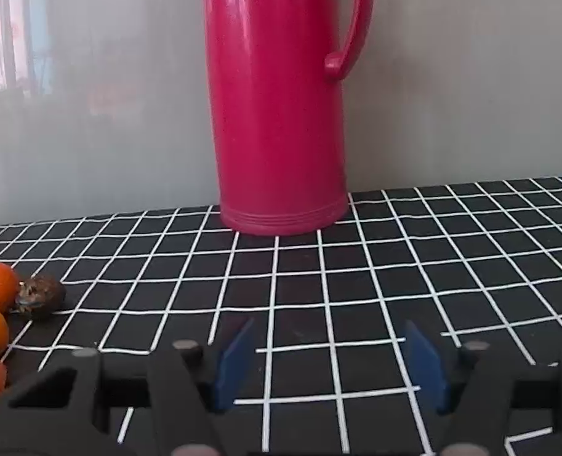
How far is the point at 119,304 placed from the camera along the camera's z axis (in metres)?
0.347

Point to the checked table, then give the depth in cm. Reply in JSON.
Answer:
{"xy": [557, 266], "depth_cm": 33.0}

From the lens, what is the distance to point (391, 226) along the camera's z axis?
43.9cm

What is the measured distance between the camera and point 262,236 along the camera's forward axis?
0.441 meters

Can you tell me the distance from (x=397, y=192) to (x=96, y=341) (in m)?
0.364

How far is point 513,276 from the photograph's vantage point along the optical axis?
0.329 meters

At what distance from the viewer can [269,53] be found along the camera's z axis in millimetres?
386

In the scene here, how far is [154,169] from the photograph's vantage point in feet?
1.782

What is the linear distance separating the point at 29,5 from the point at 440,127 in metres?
0.540

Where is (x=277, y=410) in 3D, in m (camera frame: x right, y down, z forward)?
(-0.003, 0.099, 0.237)

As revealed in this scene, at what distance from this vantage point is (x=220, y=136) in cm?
44.6

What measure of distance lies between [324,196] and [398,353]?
0.206 m

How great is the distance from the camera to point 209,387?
89mm

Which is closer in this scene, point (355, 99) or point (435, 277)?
point (435, 277)

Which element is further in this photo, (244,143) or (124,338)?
(244,143)

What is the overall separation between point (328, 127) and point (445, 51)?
196 millimetres

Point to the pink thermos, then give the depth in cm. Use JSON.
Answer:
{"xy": [278, 45], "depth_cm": 38.2}

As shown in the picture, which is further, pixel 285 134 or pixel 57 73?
pixel 57 73

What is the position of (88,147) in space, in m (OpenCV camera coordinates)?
(-0.243, -0.098, 0.534)
